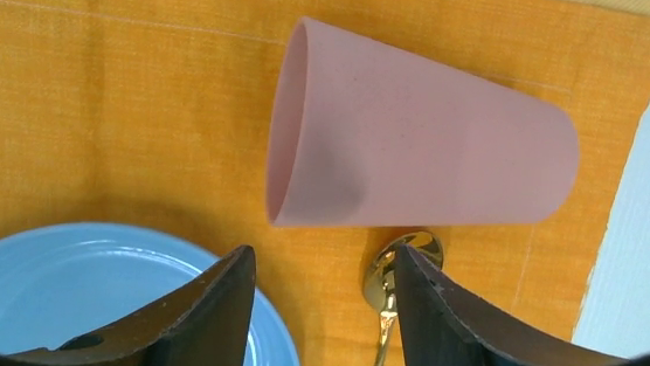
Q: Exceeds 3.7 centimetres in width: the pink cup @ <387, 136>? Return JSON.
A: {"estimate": true}
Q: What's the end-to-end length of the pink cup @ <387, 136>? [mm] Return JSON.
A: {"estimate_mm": 139}
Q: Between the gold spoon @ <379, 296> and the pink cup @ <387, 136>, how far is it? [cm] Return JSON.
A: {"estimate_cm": 12.1}
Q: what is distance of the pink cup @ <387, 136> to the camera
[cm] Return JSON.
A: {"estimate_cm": 16.9}
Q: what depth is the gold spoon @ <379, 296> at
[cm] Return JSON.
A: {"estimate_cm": 25.9}
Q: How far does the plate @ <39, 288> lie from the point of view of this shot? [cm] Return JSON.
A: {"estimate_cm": 23.4}
